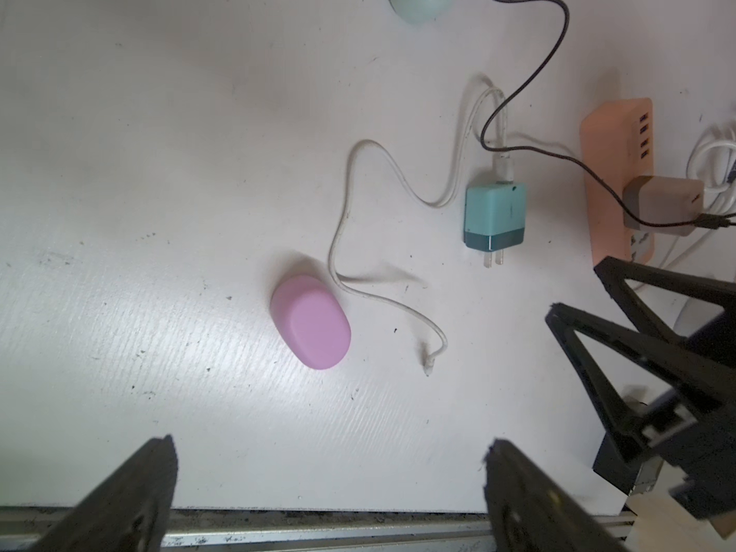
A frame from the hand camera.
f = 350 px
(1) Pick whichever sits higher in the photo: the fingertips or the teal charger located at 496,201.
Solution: The teal charger located at 496,201
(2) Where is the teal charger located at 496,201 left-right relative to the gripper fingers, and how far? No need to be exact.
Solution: Right by 12 cm
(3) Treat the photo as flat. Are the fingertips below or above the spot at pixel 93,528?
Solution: Above
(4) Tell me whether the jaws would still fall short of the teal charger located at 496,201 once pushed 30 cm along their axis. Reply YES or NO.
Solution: NO
